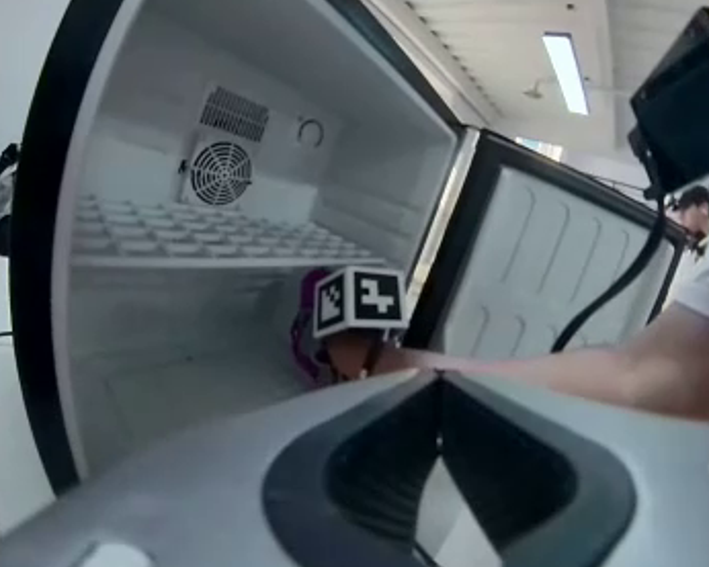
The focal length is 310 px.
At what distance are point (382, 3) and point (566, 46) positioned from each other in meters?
1.596

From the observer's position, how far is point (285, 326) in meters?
0.527

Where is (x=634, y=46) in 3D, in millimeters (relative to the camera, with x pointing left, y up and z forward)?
(-1888, 1641, 1159)

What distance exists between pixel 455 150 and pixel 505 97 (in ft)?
12.514

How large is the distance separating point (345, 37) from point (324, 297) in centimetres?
24.1

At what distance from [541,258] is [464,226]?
4.70 inches

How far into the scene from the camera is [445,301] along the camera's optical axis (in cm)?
36.9

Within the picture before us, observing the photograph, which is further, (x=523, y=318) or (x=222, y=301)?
(x=222, y=301)

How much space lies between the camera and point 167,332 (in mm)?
410

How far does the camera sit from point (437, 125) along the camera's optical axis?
29.9 centimetres

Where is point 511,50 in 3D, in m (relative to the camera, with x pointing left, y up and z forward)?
(-1.341, 2.128, 2.040)

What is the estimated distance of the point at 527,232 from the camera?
13.44 inches

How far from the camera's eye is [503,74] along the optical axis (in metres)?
2.538

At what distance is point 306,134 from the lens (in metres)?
0.401

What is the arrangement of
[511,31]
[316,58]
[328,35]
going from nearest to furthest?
[328,35] < [316,58] < [511,31]

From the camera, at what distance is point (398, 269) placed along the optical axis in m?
0.395

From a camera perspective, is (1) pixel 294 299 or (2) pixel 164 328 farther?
(1) pixel 294 299

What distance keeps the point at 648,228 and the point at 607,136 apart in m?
3.482

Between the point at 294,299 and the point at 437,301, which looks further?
the point at 294,299

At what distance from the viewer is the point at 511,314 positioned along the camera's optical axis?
374 mm

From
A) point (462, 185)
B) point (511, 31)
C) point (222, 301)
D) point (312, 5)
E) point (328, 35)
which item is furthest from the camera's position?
point (511, 31)

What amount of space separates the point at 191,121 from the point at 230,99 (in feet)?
0.163

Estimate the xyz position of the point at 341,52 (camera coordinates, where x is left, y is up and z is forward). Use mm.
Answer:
(18, 167, 190)
